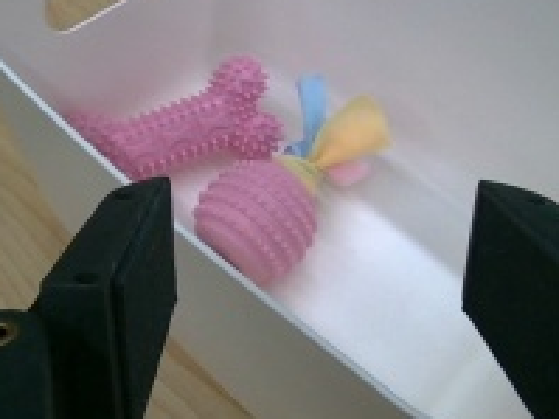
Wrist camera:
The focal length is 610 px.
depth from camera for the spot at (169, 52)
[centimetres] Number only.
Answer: 34.1
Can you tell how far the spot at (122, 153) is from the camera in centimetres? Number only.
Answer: 30.4
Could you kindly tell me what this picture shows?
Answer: It shows a black gripper over a white bin that holds a pink bone-shaped toy and a pink ridged ball with colourful fabric strips.
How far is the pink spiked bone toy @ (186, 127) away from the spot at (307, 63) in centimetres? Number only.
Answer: 9.1
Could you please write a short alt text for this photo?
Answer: Two pink textured toys lie in a white bin, seen between black gripper fingers.
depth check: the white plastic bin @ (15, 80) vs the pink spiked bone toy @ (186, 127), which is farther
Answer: pink spiked bone toy
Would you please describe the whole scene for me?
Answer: A white bin with a cut-out handle sits on a light wood-grain surface. Inside it are a pink, spiky bone-shaped toy and a pink ridged ball with blue, yellow and pink fabric strips beside it. Black gripper fingers are visible at the left and right edges of the view.
